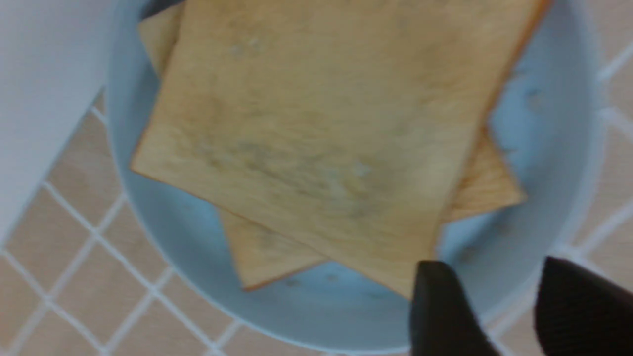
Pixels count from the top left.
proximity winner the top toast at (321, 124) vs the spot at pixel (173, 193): The top toast at (321, 124)
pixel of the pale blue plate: (544, 124)
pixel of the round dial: No round dial in this image
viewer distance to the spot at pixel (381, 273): 156 millimeters
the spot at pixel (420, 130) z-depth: 154 millimeters
